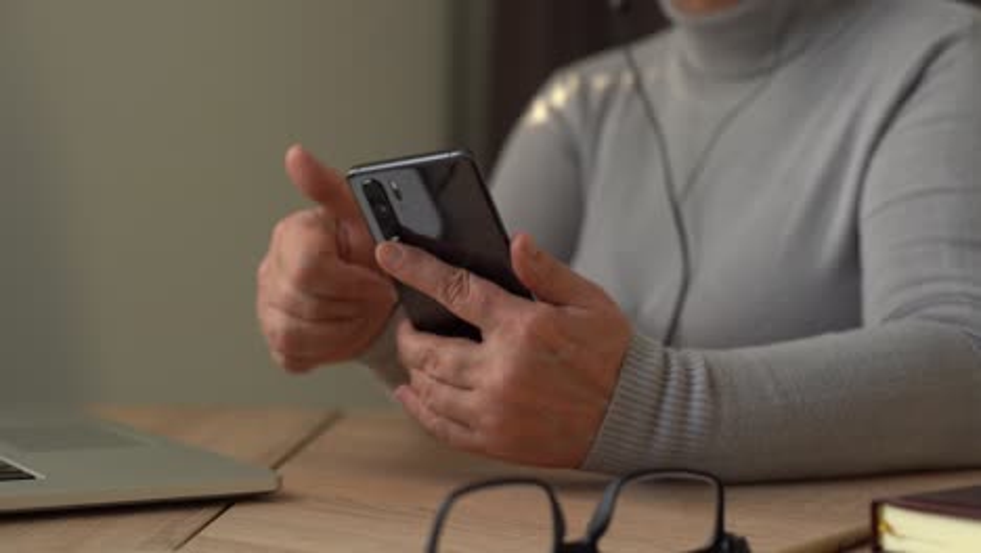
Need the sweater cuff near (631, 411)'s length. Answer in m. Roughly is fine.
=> 0.1
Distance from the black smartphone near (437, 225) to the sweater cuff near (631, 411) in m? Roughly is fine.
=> 0.2
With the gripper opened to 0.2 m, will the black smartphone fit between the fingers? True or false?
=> true
